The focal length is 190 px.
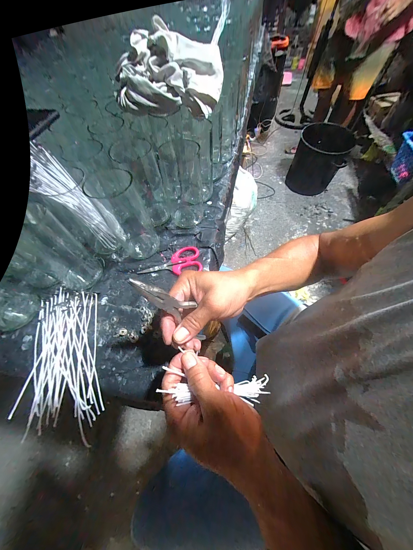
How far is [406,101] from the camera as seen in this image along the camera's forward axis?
1.20 metres

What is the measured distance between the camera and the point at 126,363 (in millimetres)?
267

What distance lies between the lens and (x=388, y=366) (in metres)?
0.16

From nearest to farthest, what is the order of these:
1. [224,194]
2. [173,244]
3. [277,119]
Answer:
[173,244] → [224,194] → [277,119]

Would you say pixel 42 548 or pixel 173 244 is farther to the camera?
pixel 42 548

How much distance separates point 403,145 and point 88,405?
66.99 inches

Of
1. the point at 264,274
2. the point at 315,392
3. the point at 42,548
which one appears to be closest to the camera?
the point at 315,392

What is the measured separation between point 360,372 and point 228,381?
135 millimetres

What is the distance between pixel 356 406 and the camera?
177 millimetres

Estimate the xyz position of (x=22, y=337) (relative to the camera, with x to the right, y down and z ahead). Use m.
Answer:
(-0.293, 0.099, 0.297)

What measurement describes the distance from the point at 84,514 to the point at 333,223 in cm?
201.8

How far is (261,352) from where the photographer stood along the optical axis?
14.90 inches

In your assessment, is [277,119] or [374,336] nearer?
[374,336]

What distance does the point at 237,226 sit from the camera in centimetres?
122.9

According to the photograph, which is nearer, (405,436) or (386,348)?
(405,436)

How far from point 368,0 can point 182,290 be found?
1.57 meters

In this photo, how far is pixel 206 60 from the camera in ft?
1.13

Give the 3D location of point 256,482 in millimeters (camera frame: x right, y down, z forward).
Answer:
(42, 176, 158)

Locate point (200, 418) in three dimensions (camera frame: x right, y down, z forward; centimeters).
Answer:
(-0.5, 13.3, 17.2)

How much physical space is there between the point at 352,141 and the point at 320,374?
91.30 inches

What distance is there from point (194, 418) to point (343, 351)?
0.17 metres

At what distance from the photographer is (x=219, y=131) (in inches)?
15.33

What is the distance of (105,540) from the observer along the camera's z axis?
67.6cm
